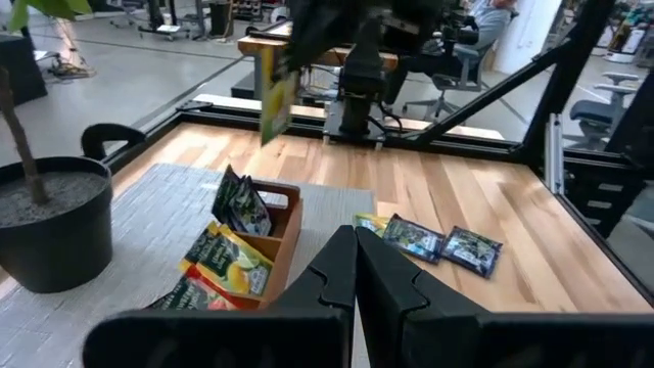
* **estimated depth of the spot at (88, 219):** 304 mm.
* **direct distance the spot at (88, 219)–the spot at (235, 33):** 6483 mm.
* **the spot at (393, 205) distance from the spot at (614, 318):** 482 mm.
